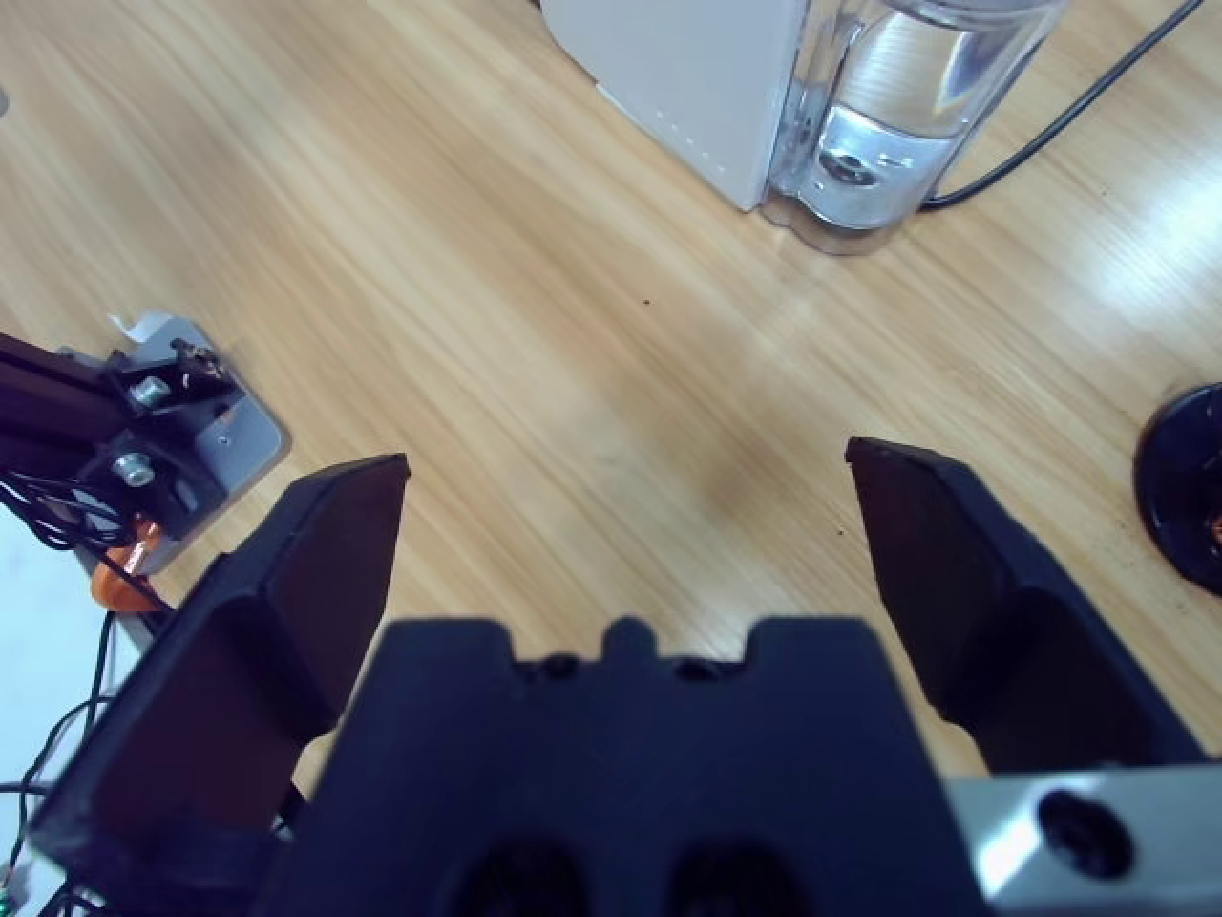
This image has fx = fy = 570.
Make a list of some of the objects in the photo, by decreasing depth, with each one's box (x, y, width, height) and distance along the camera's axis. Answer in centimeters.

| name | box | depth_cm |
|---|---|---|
| orange clamp | [90, 518, 72, 95] | 29.4 |
| white coffee machine | [542, 0, 525, 252] | 23.3 |

